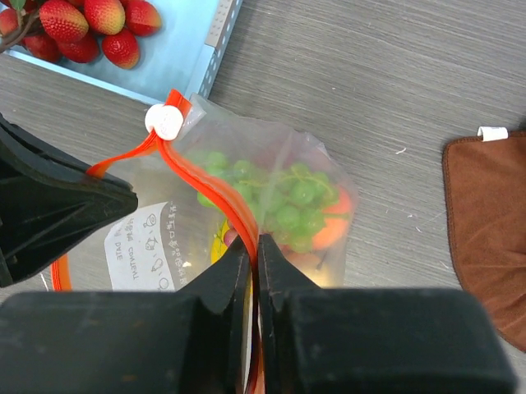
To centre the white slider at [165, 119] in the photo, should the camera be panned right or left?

left

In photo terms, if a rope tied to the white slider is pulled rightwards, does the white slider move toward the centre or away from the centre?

toward the centre

